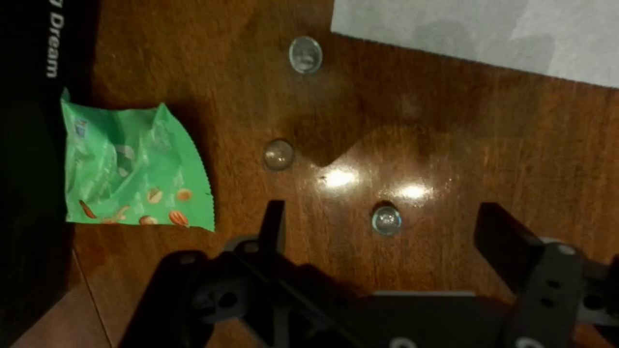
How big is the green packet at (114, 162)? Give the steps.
Physical size: about 7.8 cm
Opposite edges: (65, 159), (203, 168)
Size in the image = sqrt((203 - 65)^2 + (168 - 159)^2) = 138 px
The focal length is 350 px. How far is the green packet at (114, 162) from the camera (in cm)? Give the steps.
Distance from the camera = focal length * physical size / size in the image = 350 * 7.8 / 138 = 19.8 cm
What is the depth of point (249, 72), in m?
0.201
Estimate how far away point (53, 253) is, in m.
0.228
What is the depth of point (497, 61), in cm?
19.0
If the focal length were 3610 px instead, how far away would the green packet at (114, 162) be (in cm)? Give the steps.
Distance from the camera = focal length * physical size / size in the image = 3610 * 7.8 / 138 = 204.0 cm
